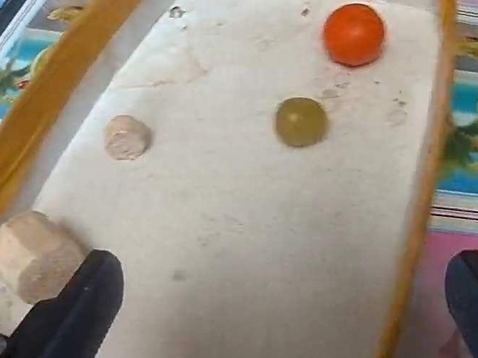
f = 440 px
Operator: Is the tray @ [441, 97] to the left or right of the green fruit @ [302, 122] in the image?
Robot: Right.
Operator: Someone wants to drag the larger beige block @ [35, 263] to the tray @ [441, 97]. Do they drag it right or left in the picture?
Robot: Right.
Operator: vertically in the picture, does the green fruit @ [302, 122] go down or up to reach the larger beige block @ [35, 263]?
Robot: Down.
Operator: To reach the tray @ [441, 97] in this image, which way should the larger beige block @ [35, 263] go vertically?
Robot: Up.
